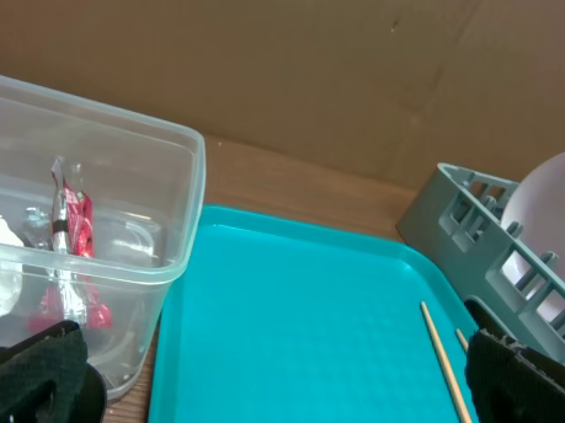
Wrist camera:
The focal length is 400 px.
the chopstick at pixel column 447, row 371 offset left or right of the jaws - Right: 14.5 cm.
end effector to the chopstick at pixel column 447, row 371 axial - 17.1 cm.
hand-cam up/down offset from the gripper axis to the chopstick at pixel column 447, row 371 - Down: 20.7 cm.
